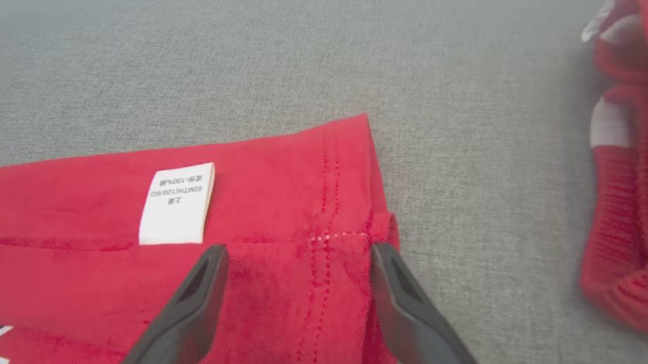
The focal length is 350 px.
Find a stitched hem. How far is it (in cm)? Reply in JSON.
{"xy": [330, 238], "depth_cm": 11.3}
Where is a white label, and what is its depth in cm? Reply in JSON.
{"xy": [177, 204], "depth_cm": 13.4}
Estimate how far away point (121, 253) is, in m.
0.135
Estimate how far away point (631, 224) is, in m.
0.105
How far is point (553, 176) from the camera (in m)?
0.128
